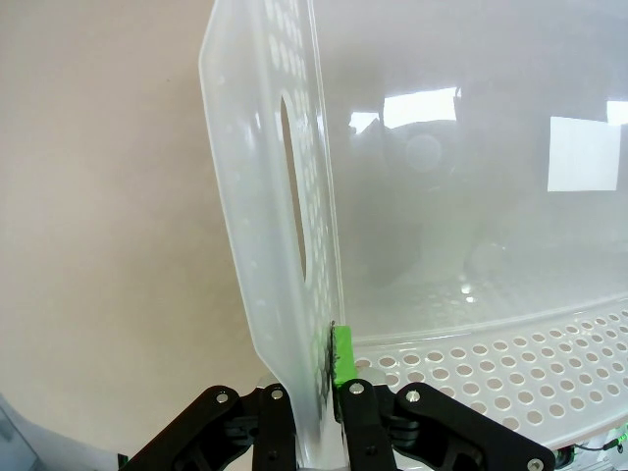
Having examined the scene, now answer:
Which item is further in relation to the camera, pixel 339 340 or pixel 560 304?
pixel 560 304

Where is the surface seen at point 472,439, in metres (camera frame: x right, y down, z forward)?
(0.040, 0.050, 0.074)

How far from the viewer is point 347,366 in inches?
4.57

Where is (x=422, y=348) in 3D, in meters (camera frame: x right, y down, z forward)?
(0.058, 0.058, 0.177)

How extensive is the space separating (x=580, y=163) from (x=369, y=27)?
0.415 feet

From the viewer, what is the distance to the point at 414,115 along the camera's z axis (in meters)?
0.146

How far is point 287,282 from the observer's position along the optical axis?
83 mm

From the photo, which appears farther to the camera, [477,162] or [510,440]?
[477,162]

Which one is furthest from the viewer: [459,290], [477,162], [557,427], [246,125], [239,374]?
[239,374]

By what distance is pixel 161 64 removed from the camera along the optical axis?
0.477 feet

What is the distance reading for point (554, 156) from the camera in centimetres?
14.6

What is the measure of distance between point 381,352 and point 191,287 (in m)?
0.111

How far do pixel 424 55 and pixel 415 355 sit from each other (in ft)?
0.476

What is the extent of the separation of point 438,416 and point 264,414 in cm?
4.8

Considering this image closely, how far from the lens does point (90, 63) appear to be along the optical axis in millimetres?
147

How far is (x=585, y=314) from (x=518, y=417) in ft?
0.346

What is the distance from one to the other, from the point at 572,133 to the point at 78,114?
0.859ft

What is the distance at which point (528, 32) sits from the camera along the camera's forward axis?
12.4 cm

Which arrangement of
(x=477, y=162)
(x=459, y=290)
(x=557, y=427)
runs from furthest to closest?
(x=459, y=290)
(x=477, y=162)
(x=557, y=427)

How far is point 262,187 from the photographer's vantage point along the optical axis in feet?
0.236

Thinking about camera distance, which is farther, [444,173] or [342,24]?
[444,173]

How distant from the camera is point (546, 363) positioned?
14.1 cm

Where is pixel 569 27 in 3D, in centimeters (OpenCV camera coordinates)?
(12.7, -10.5, 11.9)
